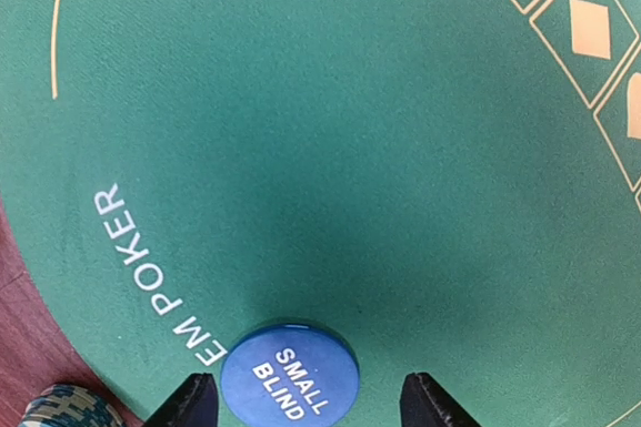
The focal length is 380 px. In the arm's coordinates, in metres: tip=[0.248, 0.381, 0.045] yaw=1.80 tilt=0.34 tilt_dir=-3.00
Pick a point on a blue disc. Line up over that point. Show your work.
Blue disc: pixel (291, 375)
Spot straight below the gripper: (306, 352)
Error right in the picture ≈ -0.005 m
Error up in the picture ≈ -0.009 m
Picture right, in the arm's axes = (cos(yaw), sin(yaw)) = (cos(1.80), sin(1.80)) = (-0.227, 0.974)
Picture up, in the arm's axes = (-sin(yaw), cos(yaw)) = (-0.974, -0.227)
Move = error right · picture right + error up · picture up = -0.005 · (-0.227, 0.974) + (-0.009) · (-0.974, -0.227) = (0.010, -0.003) m
Target = tip + move = (0.248, 0.381) + (0.010, -0.003) = (0.258, 0.378) m
Distance to move = √(0.010² + (-0.003)²) = 0.010 m
Lined up before the move (within 0.02 m)? 0.010 < 0.02, so yes
